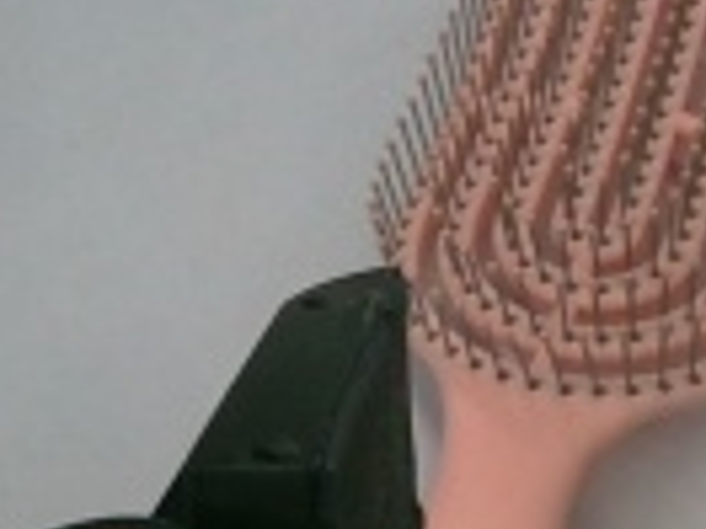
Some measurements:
What's the straight distance from point 510,184 over to the pink hairbrush at 617,248?
Options: 2.4cm | 0.5cm | 1.2cm
2.4cm
What's the straight distance from point 558,50 over to point 141,29?
Options: 5.9cm | 8.9cm
8.9cm
What's the straight distance from point 323,200 over to point 248,291? In centimetres, please.
2.2cm
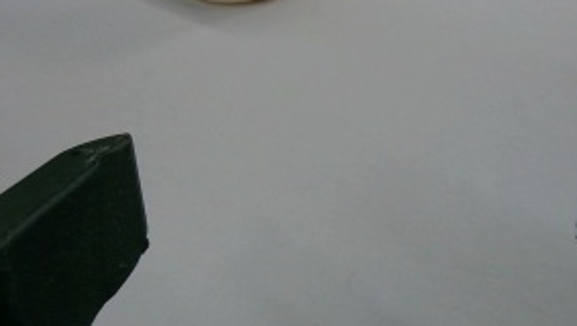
What's the straight distance from point 398,251 over to point 47,129?
Options: 18.8cm | 8.9cm | 4.2cm | 2.0cm
18.8cm
What's the straight distance from point 355,23 over to point 60,202?
Options: 26.6cm | 16.6cm
26.6cm
What's the straight distance from point 347,219 over to point 449,41?
Options: 8.8cm | 16.0cm
16.0cm
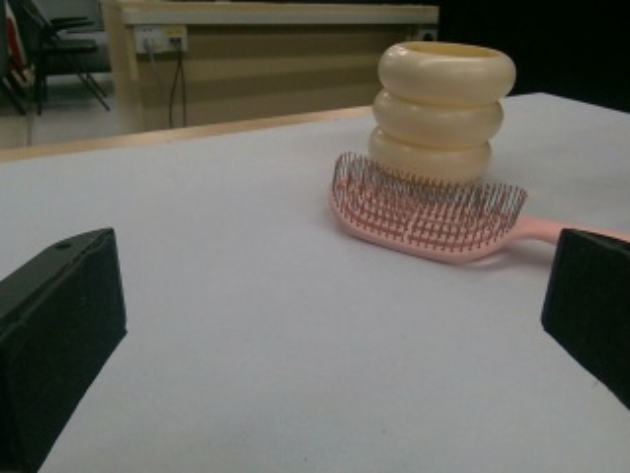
What's the straight distance from point 591,56 over to the brush at 420,211?
Options: 69.8cm | 44.3cm | 173.2cm | 109.9cm
109.9cm
What's the straight distance from point 530,377 over to point 69,314?
Options: 18.8cm | 8.2cm | 12.4cm
18.8cm
What's the straight distance from point 191,24 over to point 438,381?
Options: 152.0cm | 99.6cm
152.0cm
